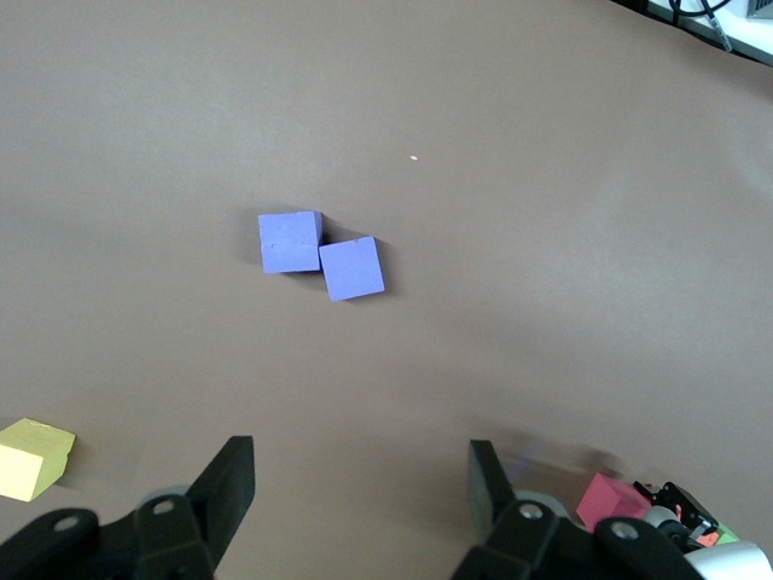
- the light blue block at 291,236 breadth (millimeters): 60
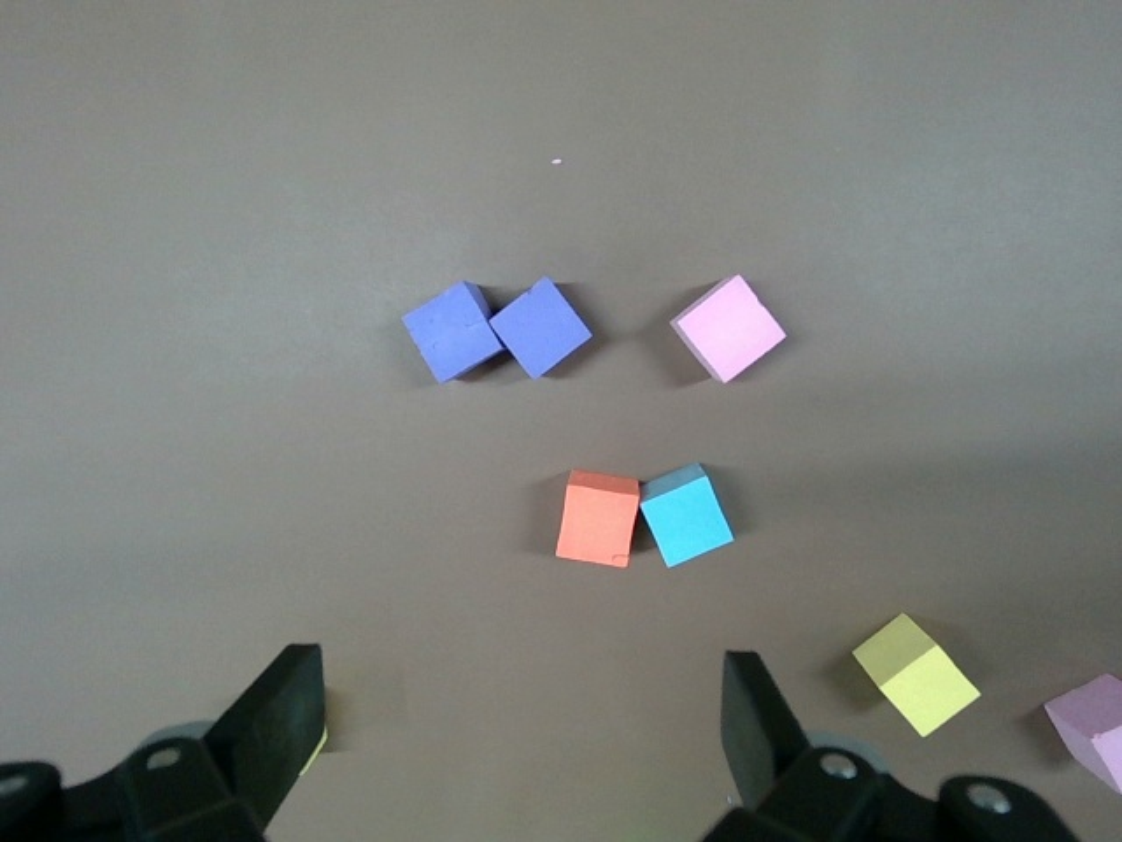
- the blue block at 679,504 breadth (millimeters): 58
